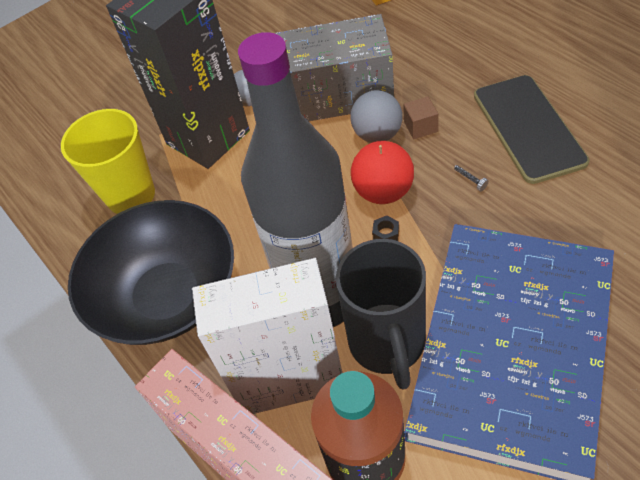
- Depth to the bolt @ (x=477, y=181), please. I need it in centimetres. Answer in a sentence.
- From the lens, the bolt @ (x=477, y=181) is about 72.3 cm away.
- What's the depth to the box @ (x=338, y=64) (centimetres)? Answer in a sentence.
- The estimated depth of the box @ (x=338, y=64) from the camera is 75.0 cm.
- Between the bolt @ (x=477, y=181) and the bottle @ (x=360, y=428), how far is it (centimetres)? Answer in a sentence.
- The real-world distance between the bottle @ (x=360, y=428) and the bolt @ (x=477, y=181) is approximately 33.6 cm.
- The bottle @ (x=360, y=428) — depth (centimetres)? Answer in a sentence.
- The bottle @ (x=360, y=428) sits 48.0 cm from the camera.
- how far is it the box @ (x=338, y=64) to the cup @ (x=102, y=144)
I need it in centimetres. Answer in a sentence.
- A straight line from the box @ (x=338, y=64) to the cup @ (x=102, y=144) would be 26.7 cm long.
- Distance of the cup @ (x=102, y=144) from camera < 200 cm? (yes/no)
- yes
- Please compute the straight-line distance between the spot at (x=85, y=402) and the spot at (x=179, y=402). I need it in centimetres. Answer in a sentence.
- Going straight from the spot at (x=85, y=402) to the spot at (x=179, y=402) covers 102.7 cm.
